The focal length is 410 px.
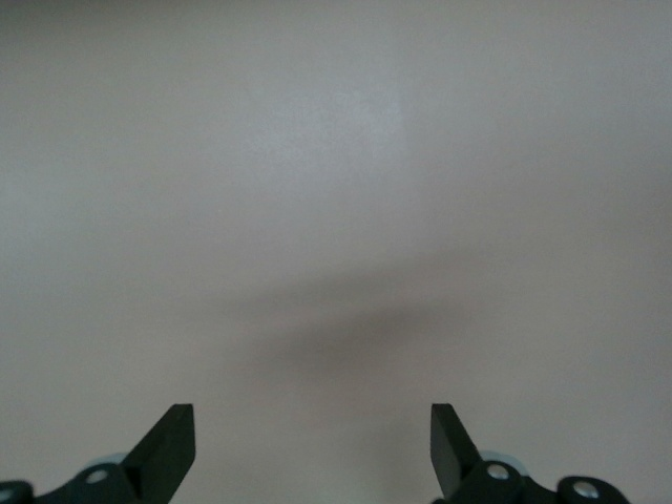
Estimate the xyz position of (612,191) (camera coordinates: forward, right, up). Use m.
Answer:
(0.554, 0.376, 0.089)

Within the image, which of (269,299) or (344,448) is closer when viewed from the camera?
(269,299)

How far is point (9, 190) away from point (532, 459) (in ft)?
2.810

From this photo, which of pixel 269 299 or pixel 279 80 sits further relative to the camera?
pixel 269 299

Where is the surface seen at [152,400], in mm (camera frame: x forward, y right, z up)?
(609, -281, -217)

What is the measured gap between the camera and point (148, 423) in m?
0.615

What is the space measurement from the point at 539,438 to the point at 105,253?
0.696 metres

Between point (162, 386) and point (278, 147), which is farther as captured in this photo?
point (162, 386)

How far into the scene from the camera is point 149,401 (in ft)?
1.998

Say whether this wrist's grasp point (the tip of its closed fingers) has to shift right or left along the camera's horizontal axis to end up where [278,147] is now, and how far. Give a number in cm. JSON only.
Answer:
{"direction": "left", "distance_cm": 7.1}

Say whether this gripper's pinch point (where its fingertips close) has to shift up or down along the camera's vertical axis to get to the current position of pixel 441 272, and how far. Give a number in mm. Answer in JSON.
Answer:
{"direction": "up", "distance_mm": 40}

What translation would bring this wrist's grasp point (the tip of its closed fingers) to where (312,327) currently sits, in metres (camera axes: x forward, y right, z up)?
(0.424, -0.029, -0.039)

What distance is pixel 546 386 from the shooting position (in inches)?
23.66

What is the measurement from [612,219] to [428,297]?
275 millimetres

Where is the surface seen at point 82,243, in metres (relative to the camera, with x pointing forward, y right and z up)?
(0.570, -0.362, 0.019)

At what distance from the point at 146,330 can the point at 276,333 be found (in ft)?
0.625

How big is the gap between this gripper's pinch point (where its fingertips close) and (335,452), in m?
0.514

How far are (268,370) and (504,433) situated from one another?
0.370 m

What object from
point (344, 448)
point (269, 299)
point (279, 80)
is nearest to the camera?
point (279, 80)

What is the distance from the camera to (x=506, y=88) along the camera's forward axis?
53.3cm

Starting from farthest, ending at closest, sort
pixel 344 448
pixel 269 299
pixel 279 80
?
pixel 344 448
pixel 269 299
pixel 279 80

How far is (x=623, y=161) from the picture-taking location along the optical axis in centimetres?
54.7

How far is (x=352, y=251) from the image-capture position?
1.869 ft

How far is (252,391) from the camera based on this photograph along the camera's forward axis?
60.5cm

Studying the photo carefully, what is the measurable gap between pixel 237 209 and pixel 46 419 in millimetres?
440

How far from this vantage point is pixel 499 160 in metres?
0.548

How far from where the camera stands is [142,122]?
542mm
